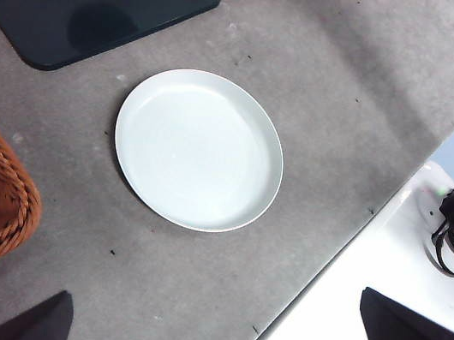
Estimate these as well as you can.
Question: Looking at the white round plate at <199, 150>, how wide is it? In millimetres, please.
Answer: 188 mm

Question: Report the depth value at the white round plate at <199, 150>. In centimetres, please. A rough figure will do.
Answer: 43 cm

